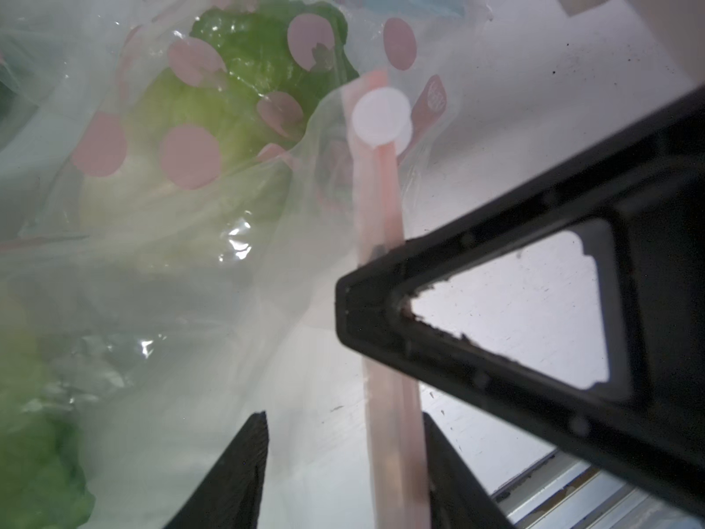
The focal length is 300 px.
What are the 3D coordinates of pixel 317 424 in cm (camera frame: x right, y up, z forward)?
(-2.7, -11.4, 22.6)

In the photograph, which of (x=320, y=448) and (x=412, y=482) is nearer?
(x=412, y=482)

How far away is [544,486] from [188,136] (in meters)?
0.351

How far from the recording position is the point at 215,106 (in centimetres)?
12.8

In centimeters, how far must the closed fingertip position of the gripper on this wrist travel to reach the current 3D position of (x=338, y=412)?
14.5

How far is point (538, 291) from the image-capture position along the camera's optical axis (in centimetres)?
26.7

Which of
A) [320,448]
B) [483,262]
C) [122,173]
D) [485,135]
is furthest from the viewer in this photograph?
[485,135]

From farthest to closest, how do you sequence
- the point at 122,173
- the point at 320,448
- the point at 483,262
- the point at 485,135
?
the point at 485,135 → the point at 320,448 → the point at 122,173 → the point at 483,262

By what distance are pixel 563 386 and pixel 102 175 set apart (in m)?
0.170

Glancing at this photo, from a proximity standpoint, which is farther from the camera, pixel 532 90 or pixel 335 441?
pixel 532 90

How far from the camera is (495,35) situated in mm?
282

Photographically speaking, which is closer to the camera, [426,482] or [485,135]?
[426,482]

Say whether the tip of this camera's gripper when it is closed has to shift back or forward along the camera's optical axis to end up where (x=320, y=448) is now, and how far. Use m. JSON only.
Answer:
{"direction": "forward", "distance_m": 0.129}

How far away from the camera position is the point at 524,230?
6.2cm

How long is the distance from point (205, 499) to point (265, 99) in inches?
5.62

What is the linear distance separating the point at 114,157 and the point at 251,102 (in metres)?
0.062

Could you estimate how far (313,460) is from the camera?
22.4 cm

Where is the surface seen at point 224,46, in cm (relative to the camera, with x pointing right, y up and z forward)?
(-5.8, 9.2, 12.9)

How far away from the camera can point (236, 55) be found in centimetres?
13.1

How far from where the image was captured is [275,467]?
0.218 metres

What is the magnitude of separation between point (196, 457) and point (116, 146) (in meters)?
0.197

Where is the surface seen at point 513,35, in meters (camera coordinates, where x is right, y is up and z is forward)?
(0.152, 0.204, 0.285)

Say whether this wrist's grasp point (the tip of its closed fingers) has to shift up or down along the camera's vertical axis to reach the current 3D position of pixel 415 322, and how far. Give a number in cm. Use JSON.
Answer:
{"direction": "up", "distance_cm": 3.7}

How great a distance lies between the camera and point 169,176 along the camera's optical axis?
0.124 metres

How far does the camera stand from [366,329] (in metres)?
0.071

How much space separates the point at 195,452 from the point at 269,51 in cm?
24.2

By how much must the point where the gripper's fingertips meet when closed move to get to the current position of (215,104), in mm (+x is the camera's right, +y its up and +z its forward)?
(-57, 115, 32)
